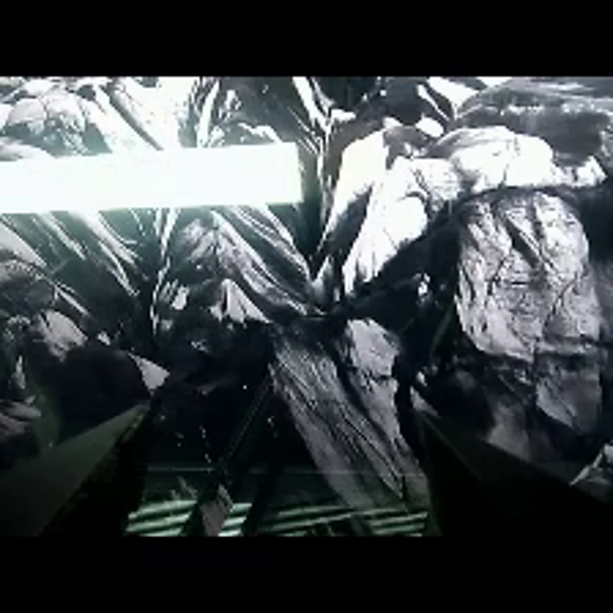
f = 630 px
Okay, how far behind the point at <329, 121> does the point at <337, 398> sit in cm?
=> 6 centimetres.
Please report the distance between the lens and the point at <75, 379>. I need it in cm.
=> 38 centimetres.
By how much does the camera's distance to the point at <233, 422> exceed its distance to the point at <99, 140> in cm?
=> 6 centimetres.
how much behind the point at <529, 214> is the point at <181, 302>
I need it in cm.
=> 7 centimetres.
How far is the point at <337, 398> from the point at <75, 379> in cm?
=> 16 centimetres.
